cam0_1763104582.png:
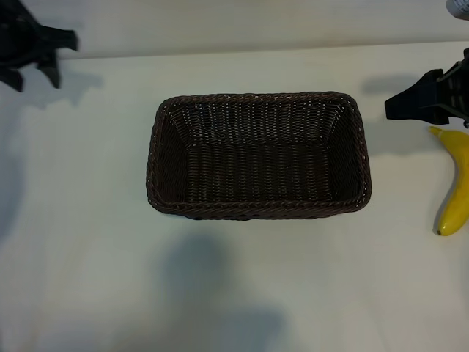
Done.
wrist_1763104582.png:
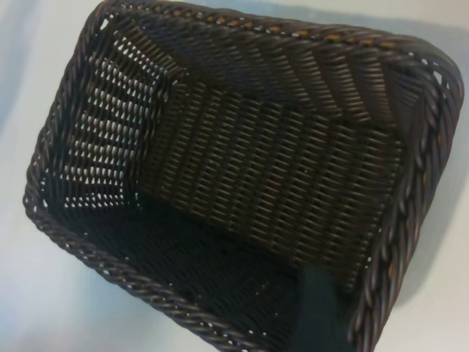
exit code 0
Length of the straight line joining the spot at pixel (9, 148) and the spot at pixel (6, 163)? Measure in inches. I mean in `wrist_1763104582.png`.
0.7 in.
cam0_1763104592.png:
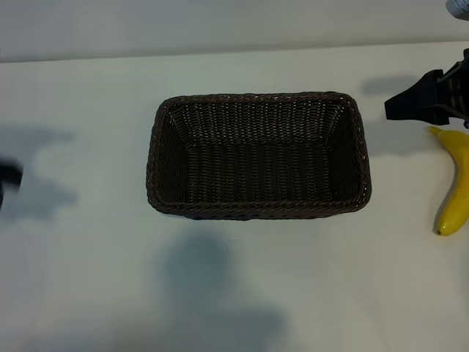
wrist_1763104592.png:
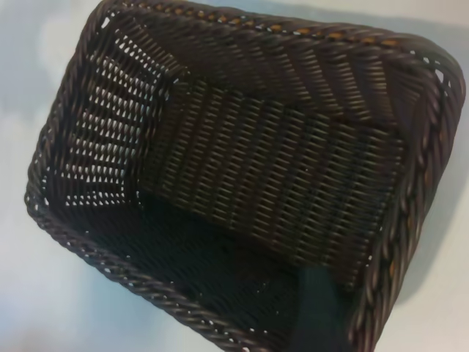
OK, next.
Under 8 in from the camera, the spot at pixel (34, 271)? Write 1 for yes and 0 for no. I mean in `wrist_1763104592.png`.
0
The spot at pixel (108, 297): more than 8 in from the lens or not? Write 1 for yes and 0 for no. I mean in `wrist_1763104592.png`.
1
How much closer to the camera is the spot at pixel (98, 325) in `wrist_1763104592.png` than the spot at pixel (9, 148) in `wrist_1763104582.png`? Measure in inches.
3.0 in.
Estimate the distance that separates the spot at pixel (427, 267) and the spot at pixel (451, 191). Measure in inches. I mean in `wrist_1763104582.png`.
2.2 in.
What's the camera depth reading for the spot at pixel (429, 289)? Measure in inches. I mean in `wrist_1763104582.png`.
9.9 in.
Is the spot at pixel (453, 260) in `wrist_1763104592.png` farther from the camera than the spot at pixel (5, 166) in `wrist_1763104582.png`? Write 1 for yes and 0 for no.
0
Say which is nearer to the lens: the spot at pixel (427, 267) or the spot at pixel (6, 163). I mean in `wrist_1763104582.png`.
The spot at pixel (427, 267).
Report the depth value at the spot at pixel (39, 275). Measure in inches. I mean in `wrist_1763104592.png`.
16.9 in.
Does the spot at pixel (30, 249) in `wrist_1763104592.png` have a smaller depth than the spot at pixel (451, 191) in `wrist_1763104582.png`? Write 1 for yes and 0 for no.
0
